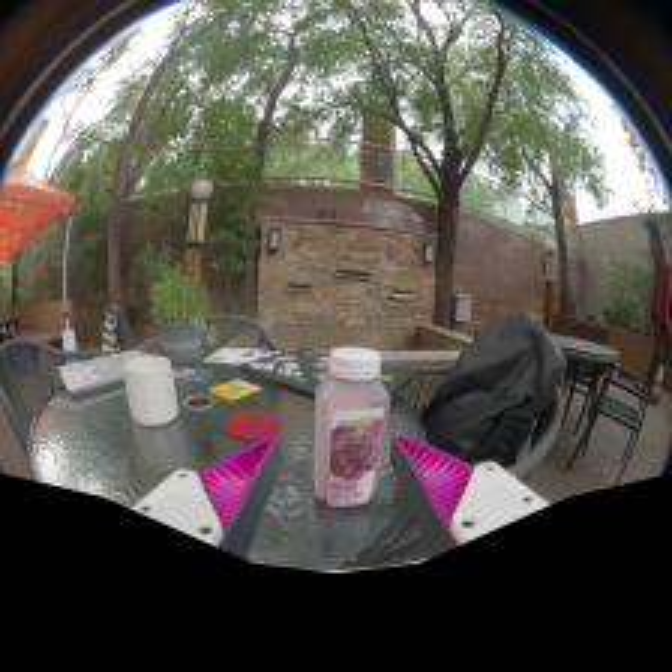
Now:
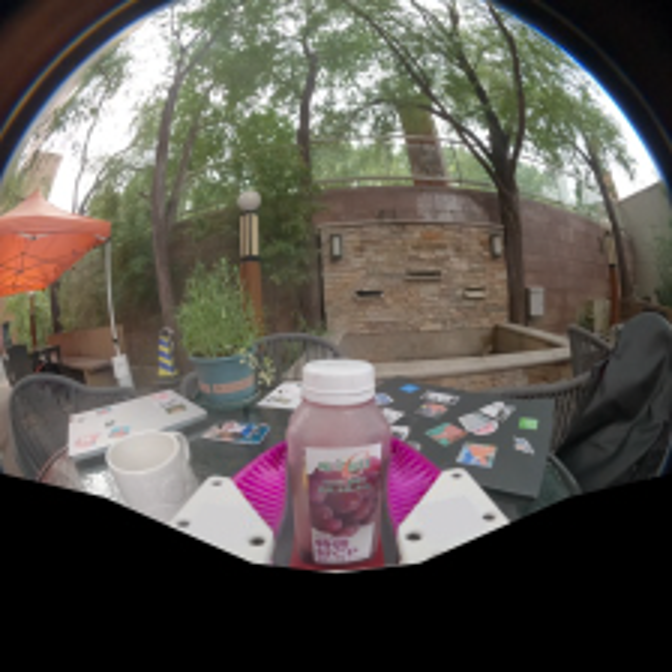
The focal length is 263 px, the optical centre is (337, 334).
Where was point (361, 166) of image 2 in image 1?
[313, 163]
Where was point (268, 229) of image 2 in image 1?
[215, 218]
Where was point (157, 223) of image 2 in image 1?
[116, 201]
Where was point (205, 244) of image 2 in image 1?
[155, 226]
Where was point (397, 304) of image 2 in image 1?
[325, 299]
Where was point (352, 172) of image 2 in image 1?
[303, 168]
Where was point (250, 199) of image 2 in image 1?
[203, 188]
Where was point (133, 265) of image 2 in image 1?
[88, 241]
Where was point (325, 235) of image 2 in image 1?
[265, 228]
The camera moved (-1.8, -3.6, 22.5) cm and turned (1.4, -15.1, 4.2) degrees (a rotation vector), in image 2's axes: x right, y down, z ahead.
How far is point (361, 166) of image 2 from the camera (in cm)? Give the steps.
Match in image 1: (313, 163)
Lens distortion: too large to triangulate
Estimated depth ≈ 291.5 cm
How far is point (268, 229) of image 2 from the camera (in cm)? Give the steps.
Match in image 1: (215, 218)
Lens distortion: too large to triangulate
Estimated depth ≈ 275.4 cm
